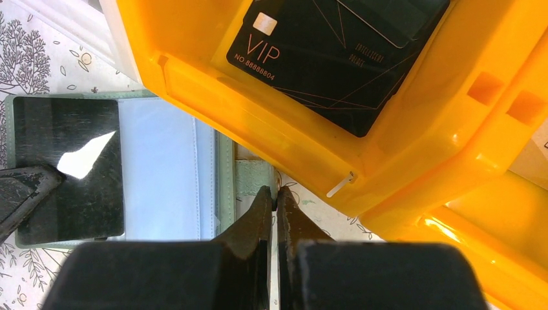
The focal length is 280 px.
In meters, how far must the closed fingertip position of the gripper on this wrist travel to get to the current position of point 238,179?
0.03

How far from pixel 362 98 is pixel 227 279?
12.5 centimetres

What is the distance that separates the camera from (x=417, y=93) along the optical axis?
4.45 inches

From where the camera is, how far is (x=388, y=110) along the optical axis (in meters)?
0.14

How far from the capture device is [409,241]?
0.375ft

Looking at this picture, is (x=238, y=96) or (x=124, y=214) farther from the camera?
(x=124, y=214)

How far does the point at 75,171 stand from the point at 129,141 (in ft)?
0.13

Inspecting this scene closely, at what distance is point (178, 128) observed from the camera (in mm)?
164

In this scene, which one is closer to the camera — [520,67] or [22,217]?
[520,67]

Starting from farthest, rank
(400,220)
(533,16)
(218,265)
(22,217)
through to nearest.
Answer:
1. (22,217)
2. (400,220)
3. (533,16)
4. (218,265)

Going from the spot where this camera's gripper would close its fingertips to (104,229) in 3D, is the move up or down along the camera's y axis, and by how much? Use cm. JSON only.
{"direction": "down", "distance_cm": 2.6}

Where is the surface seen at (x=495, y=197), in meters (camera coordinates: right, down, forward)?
(0.109, 0.019, 0.137)

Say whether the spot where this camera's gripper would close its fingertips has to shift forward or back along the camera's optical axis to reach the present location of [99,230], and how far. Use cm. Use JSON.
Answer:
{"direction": "forward", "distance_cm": 2.4}

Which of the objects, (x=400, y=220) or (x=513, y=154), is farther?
(x=400, y=220)

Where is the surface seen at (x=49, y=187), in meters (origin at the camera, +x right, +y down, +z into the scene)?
(-0.133, 0.017, 0.161)

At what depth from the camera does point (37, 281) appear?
0.652ft

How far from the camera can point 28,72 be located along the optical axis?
0.19m

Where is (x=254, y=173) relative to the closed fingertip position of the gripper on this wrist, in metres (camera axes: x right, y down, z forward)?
(-0.012, -0.009, 0.012)

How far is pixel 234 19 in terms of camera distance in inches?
5.94

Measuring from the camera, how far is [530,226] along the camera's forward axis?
0.445ft

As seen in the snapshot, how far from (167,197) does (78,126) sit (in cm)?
7.0

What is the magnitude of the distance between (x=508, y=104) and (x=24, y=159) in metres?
0.23

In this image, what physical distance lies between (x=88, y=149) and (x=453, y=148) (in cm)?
18.8

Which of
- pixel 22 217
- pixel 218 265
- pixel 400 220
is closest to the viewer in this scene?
pixel 218 265

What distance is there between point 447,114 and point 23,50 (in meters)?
0.25

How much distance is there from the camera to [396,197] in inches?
3.82

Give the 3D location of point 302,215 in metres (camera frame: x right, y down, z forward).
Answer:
(0.009, 0.021, 0.101)
